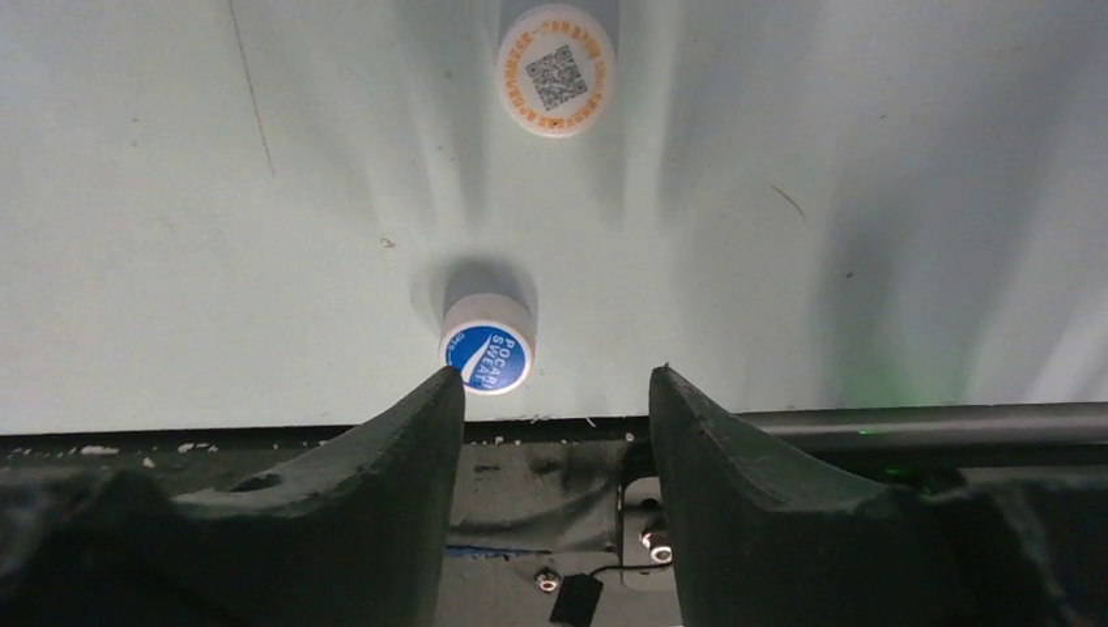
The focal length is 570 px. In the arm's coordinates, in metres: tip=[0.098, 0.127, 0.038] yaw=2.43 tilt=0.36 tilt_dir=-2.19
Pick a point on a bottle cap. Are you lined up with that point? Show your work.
Bottle cap: at (555, 62)
Spot straight below the gripper: (561, 312)
Error right in the image ≈ 0.001 m
Error up in the image ≈ 0.076 m
Image right, in the arm's axes = (cos(yaw), sin(yaw)) = (cos(2.43), sin(2.43)) = (-0.757, 0.653)
Image up, in the arm's axes = (-sin(yaw), cos(yaw)) = (-0.653, -0.757)
Move = error right × image right + error up × image up = 0.001 × (-0.757, 0.653) + 0.076 × (-0.653, -0.757) = (-0.050, -0.057) m
Target = tip + move = (0.098, 0.127) + (-0.050, -0.057) = (0.048, 0.070) m
Distance to move = √((-0.050)² + (-0.057)²) = 0.076 m
Lined up (within 0.02 m)? 0.076 ≥ 0.02, so no
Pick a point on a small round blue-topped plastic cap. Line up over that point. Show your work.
Small round blue-topped plastic cap: at (486, 346)
Spot straight below the gripper: (561, 312)
Error right in the image ≈ -0.021 m
Error up in the image ≈ -0.003 m
Image right, in the arm's axes = (cos(yaw), sin(yaw)) = (cos(2.43), sin(2.43)) = (-0.757, 0.653)
Image up, in the arm's axes = (-sin(yaw), cos(yaw)) = (-0.653, -0.757)
Move = error right × image right + error up × image up = -0.021 × (-0.757, 0.653) + (-0.003) × (-0.653, -0.757) = (0.018, -0.011) m
Target = tip + move = (0.098, 0.127) + (0.018, -0.011) = (0.116, 0.116) m
Distance to move = √(0.018² + (-0.011)²) = 0.021 m
Lined up to begin with (within 0.02 m)? 0.021 ≥ 0.02, so no
